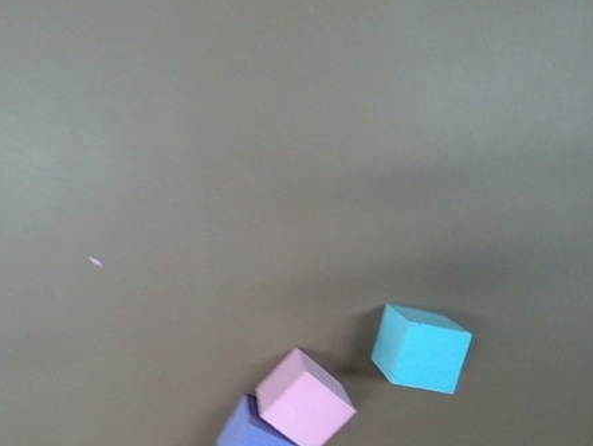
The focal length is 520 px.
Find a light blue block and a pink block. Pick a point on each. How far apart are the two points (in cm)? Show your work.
Light blue block: pixel (419, 348), depth ≈ 45.3 cm
Pink block: pixel (303, 402), depth ≈ 46.6 cm
Gap in the image plane ≈ 11.1 cm
Depth gap = 46.6 − 45.3 = 1.3 cm
Total distance = √(gap in the image plane² + depth gap²) = √(11.1² + 1.3²) = 11.2 cm
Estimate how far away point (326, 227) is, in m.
0.485
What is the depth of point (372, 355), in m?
0.517
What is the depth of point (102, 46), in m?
0.439
